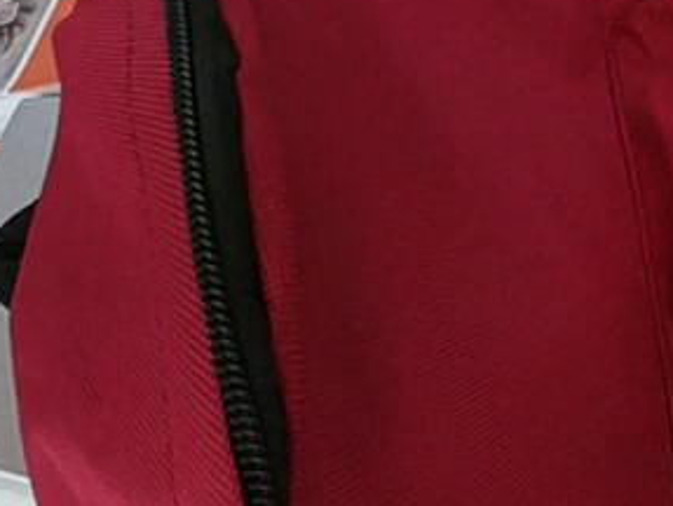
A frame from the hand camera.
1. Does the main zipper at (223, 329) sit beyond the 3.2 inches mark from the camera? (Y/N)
Y
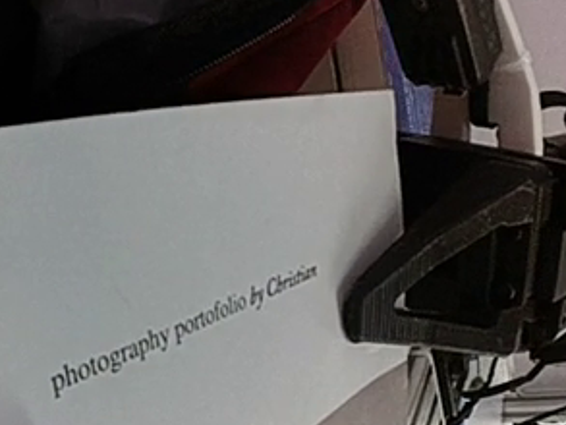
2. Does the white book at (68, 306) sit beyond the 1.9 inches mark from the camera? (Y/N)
Y
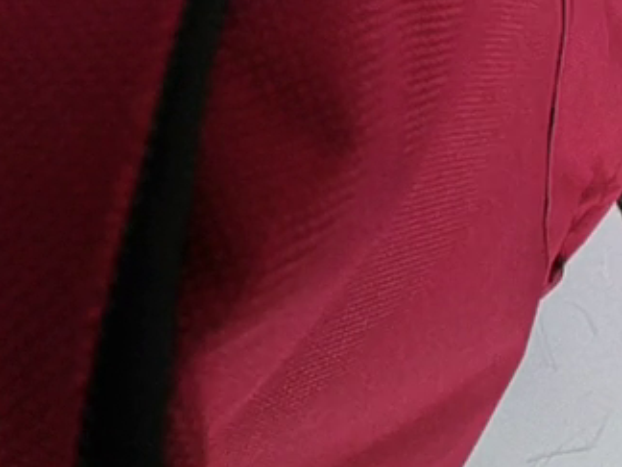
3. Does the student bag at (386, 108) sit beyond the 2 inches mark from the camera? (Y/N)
Y
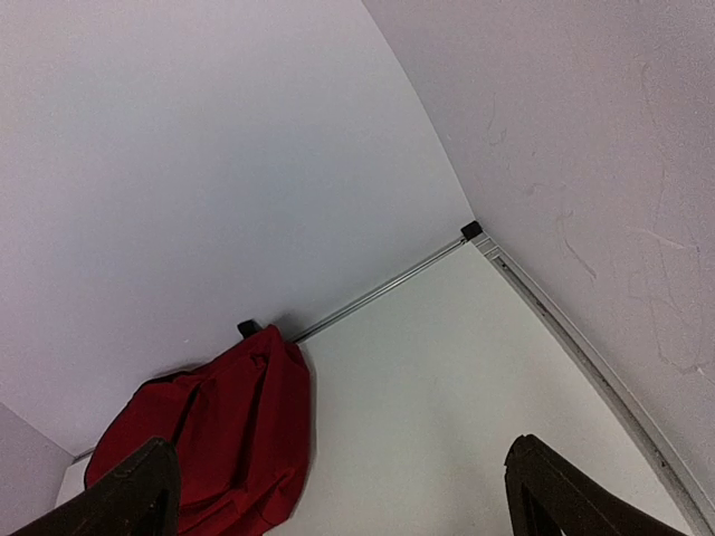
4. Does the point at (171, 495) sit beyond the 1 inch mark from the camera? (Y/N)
Y
